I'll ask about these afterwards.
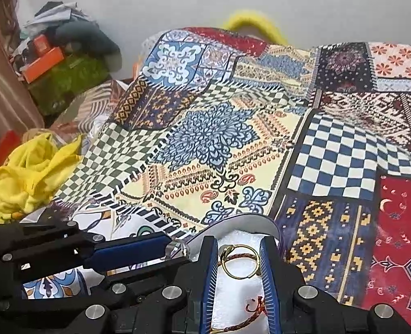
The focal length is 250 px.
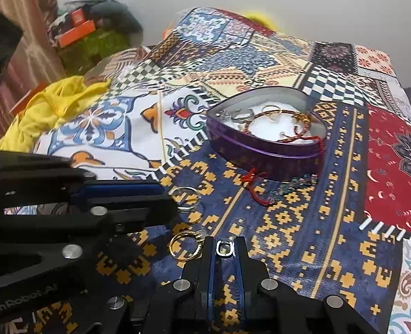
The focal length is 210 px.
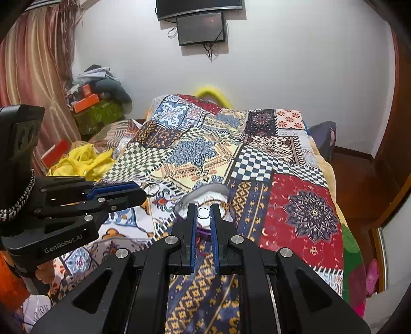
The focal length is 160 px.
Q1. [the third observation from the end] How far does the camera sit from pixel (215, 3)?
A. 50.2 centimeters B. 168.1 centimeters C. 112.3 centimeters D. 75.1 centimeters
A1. C. 112.3 centimeters

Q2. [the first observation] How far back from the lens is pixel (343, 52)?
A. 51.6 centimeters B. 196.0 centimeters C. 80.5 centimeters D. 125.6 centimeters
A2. A. 51.6 centimeters

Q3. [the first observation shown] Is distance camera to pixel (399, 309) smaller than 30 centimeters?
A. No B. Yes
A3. B. Yes

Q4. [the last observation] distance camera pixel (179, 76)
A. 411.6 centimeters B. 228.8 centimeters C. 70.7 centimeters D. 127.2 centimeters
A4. D. 127.2 centimeters

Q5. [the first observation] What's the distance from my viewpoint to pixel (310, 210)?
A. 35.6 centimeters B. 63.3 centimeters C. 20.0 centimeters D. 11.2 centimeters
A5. C. 20.0 centimeters

